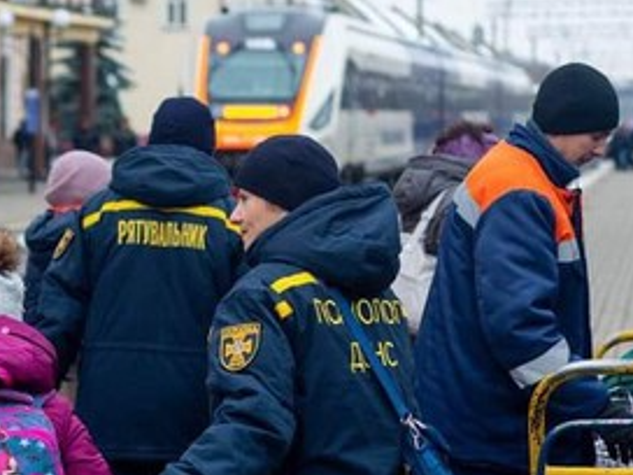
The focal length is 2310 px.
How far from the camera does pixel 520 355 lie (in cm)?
577

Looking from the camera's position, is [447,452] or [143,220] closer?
[447,452]

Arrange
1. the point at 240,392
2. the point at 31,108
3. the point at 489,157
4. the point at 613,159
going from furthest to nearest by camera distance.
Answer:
1. the point at 613,159
2. the point at 31,108
3. the point at 489,157
4. the point at 240,392

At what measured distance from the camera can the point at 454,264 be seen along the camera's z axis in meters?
6.03

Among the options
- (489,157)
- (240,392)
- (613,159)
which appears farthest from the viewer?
(613,159)

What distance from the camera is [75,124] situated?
6373 centimetres

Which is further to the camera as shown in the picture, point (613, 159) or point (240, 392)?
point (613, 159)

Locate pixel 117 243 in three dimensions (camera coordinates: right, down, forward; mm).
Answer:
(-585, 17, 6785)

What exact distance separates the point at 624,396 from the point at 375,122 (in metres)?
35.7

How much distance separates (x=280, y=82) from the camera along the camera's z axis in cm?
3722

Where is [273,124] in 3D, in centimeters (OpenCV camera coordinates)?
(-69, -179, 3685)

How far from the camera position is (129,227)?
6.78 meters

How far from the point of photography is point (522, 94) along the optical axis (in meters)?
77.0

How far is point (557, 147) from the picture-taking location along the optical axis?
6091 mm

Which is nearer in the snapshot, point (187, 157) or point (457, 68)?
point (187, 157)

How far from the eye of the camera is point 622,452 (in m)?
6.47

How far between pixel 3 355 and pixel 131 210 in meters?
2.05

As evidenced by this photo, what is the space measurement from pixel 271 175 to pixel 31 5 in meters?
51.4

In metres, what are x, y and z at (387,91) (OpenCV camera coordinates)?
(1.34, -2.74, 43.86)

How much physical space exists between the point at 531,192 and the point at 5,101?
53632 millimetres

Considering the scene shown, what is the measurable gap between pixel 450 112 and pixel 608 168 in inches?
747

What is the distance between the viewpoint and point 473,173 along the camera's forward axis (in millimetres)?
6047

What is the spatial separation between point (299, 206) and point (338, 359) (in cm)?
39
